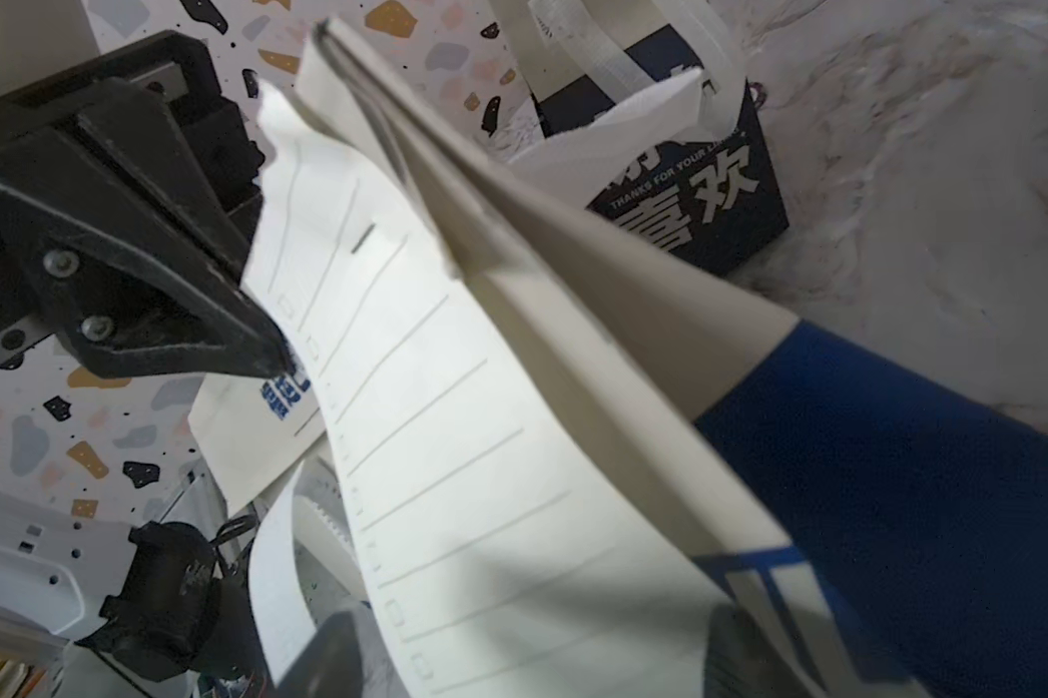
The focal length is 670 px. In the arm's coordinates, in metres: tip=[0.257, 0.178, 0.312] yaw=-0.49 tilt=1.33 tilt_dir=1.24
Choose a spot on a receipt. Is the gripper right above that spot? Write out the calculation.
Receipt: pixel (475, 497)
Where the gripper would land: (556, 655)
Error right in the picture: about -0.006 m
Error up in the picture: about 0.017 m
Picture right, in the arm's axes = (cos(yaw), sin(yaw)) = (cos(-0.49), sin(-0.49)) = (0.882, -0.471)
Picture up, in the arm's axes = (-sin(yaw), cos(yaw)) = (0.471, 0.882)
Move = error right * picture right + error up * picture up = -0.006 * (0.882, -0.471) + 0.017 * (0.471, 0.882) = (0.003, 0.018) m
New position = tip + move = (0.257, 0.178) + (0.003, 0.018) = (0.260, 0.196) m
Length of the move = sqrt(0.003^2 + 0.018^2) = 0.018 m
Lined up (within 0.02 m)? 0.018 < 0.02, so yes
